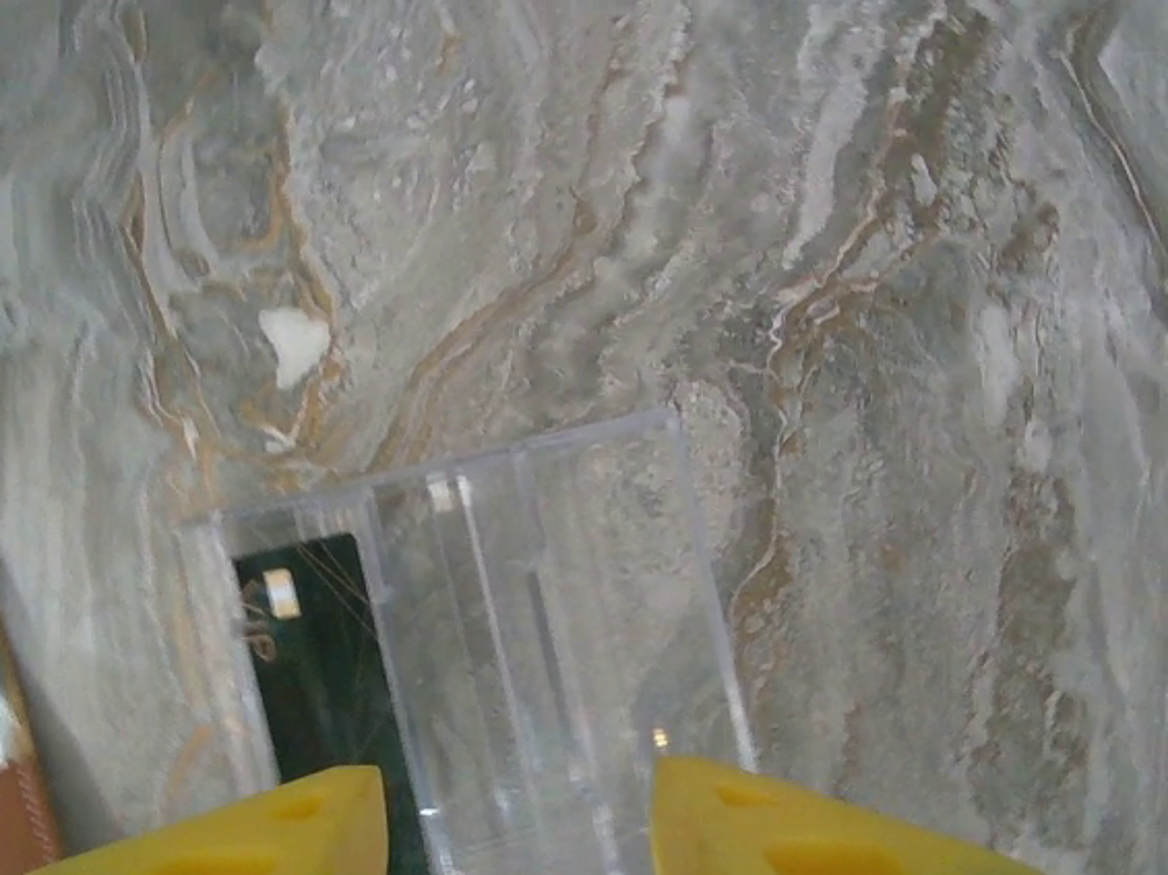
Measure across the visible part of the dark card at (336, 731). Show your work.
Actual size ≈ 2.9 cm
Endpoints: (273, 746), (394, 718)
Apparent size = √((394 − 273)² + (746 − 718)²) = 124 px
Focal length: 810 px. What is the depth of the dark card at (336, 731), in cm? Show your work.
Distance = focal length × actual size / apparent size = 810 × 2.9 / 124 = 18.9 cm
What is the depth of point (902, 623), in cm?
24.8
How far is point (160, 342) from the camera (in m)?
0.214
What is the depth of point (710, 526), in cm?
23.9
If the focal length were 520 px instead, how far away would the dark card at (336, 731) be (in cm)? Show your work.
Distance = focal length × actual size / apparent size = 520 × 2.9 / 124 = 12.2 cm
